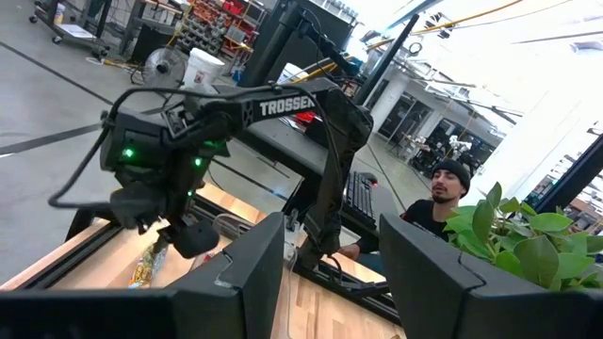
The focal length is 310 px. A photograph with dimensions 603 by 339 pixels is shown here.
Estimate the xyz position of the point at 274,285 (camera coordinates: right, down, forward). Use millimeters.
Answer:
(-9, 34, 90)

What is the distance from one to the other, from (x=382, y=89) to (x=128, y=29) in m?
3.723

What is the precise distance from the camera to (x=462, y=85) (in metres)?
4.714

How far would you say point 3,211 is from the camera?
4.649 ft

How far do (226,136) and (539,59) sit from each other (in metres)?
5.217

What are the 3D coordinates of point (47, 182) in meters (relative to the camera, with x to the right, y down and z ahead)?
(-1.437, 0.055, 1.692)

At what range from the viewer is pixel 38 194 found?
159.2 centimetres

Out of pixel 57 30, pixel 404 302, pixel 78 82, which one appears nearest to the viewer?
pixel 404 302

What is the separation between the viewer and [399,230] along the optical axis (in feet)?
0.293

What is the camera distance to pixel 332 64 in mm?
1193

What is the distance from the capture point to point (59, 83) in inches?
104.72

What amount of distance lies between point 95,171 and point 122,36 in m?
2.570

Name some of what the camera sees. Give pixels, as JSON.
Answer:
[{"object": "person", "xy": [448, 192]}]

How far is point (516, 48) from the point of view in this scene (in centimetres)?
425.8

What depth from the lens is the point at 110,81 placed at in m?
3.202

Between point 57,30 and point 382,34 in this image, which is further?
point 382,34

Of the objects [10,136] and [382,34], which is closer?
[10,136]

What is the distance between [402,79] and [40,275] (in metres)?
5.233
